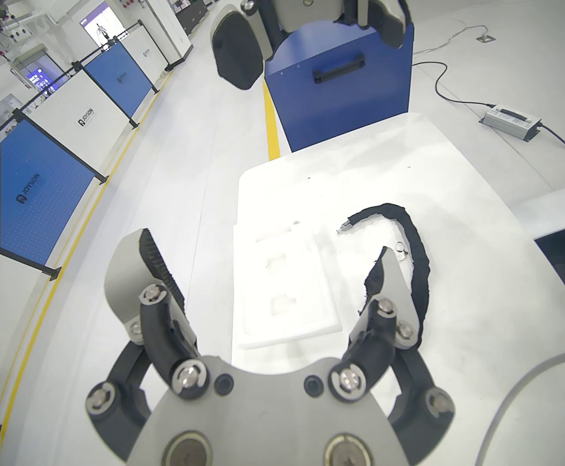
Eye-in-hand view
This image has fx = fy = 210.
<question>Quick one: depth of pixel <301, 131>? Tell me briefly.</question>
<answer>0.73 m.</answer>
<question>Camera distance of pixel <189, 298>? Answer in a sentence.</question>
<answer>I'd estimate 1.29 m.</answer>
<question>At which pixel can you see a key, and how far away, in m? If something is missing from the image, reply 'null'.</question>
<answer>null</answer>
<question>The blue cabinet: less than 0.3 m from camera? True or false? If something is missing from the image, reply 'null'.</question>
<answer>False.</answer>
